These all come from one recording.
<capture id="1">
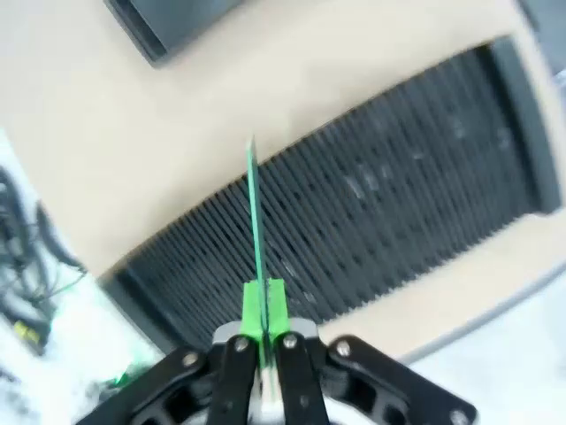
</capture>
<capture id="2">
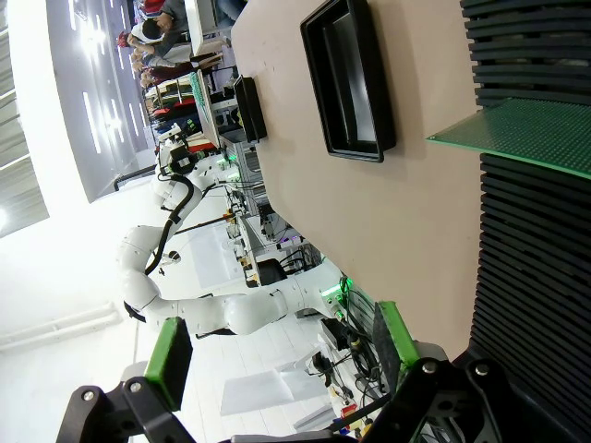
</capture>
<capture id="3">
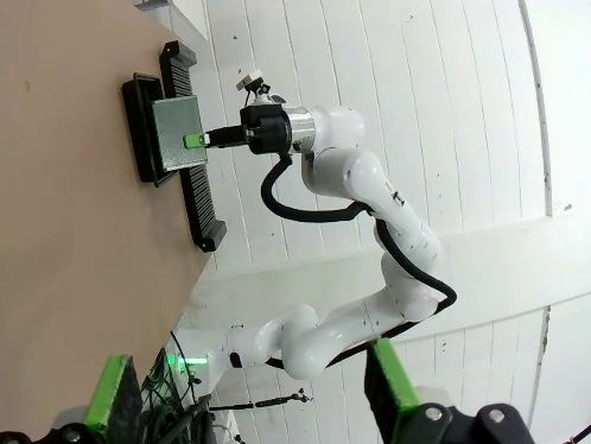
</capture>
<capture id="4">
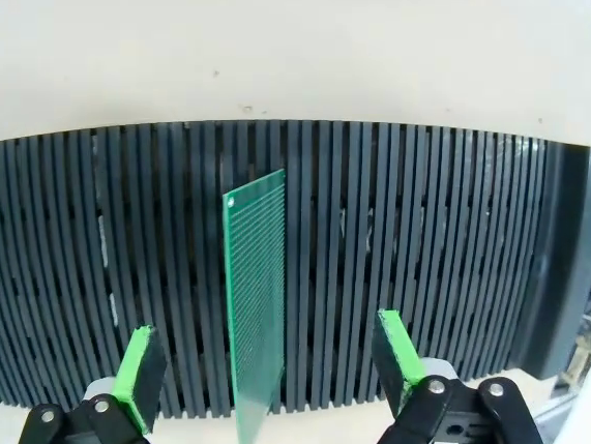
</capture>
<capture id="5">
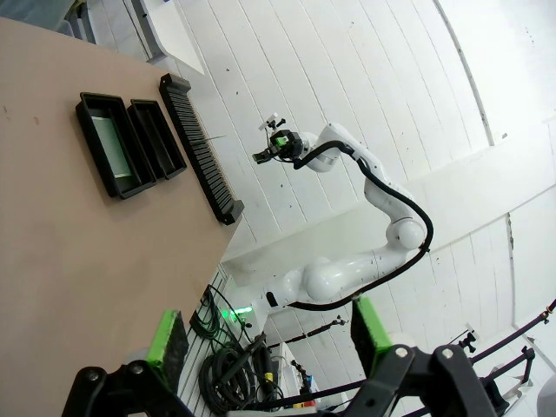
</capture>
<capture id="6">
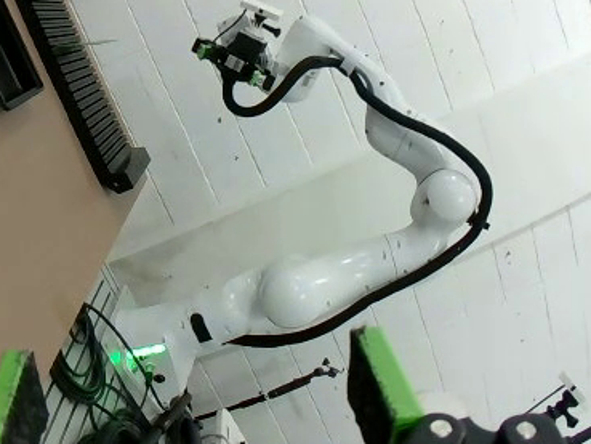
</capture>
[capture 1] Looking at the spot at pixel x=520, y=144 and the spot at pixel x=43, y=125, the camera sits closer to the spot at pixel x=520, y=144.
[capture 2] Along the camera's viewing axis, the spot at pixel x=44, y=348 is 3.581 meters out.
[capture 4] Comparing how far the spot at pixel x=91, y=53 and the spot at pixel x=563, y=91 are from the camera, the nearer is the spot at pixel x=91, y=53.
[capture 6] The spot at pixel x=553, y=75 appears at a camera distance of 2.048 meters.
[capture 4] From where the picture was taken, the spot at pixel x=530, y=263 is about 0.225 meters away.
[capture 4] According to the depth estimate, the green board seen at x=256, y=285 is 0.154 meters from the camera.
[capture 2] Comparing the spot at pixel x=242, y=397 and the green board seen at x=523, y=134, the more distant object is the spot at pixel x=242, y=397.
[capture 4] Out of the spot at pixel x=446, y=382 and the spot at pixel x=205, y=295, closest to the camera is the spot at pixel x=446, y=382.
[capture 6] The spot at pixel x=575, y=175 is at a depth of 2.176 meters.
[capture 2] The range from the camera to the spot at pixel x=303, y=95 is 0.543 meters.
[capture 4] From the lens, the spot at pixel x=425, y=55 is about 0.201 meters away.
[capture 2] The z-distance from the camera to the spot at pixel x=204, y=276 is 2.627 meters.
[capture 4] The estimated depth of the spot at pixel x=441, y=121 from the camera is 0.212 meters.
